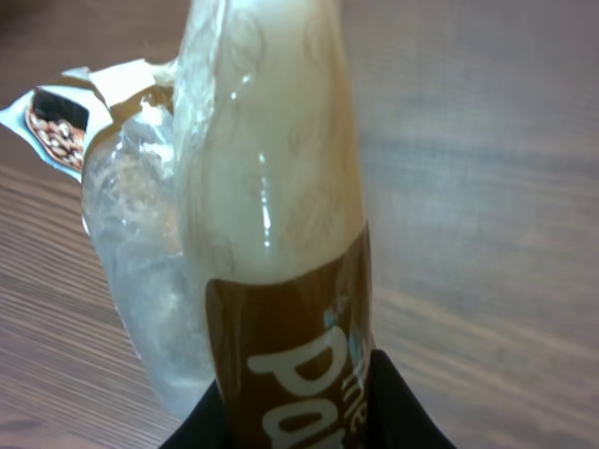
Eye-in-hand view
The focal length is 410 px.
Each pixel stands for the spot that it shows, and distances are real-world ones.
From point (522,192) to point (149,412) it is eleven inches.
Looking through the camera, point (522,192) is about ten inches away.
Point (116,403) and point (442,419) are nine inches apart.
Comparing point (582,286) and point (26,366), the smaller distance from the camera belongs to point (582,286).
